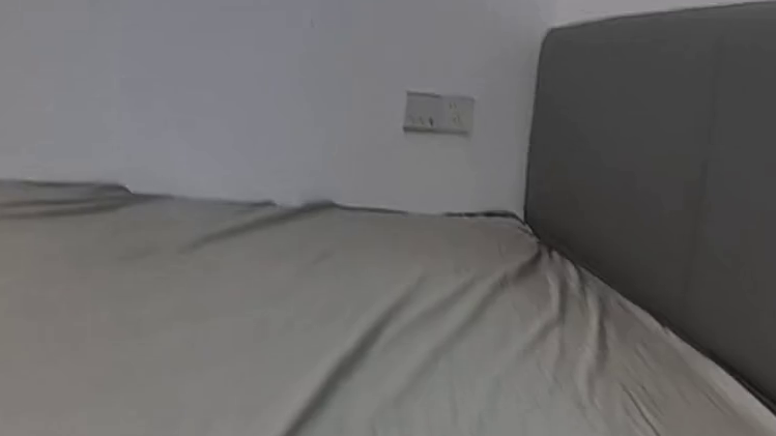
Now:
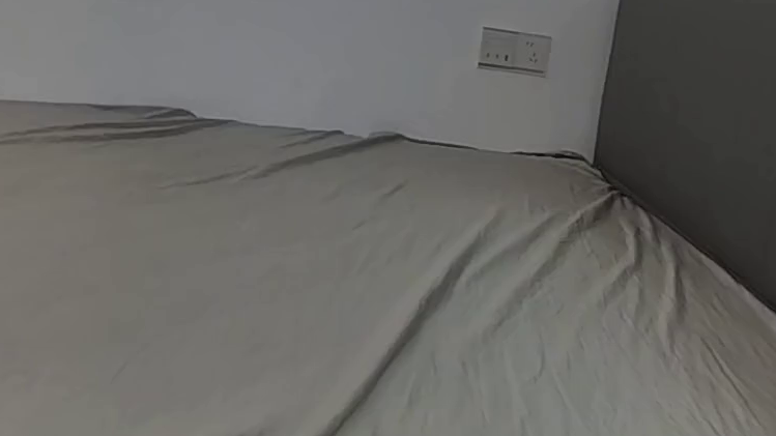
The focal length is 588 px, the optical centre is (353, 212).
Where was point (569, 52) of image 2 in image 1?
[494, 112]
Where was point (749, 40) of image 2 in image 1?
[660, 88]
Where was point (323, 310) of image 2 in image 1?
[238, 378]
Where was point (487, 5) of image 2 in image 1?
[411, 71]
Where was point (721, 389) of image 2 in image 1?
[640, 434]
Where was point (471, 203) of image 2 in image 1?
[396, 267]
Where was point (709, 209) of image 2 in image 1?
[632, 257]
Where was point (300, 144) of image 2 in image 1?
[231, 216]
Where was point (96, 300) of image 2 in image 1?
[21, 374]
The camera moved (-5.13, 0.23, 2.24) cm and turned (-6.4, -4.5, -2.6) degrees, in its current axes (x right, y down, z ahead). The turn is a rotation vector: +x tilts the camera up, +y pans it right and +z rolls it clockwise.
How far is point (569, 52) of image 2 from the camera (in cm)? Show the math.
In image 1: (494, 112)
Lens distortion: too large to triangulate
Depth ≈ 138.2 cm
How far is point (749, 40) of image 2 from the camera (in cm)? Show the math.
In image 1: (660, 88)
Lens distortion: too large to triangulate
Depth ≈ 77.6 cm
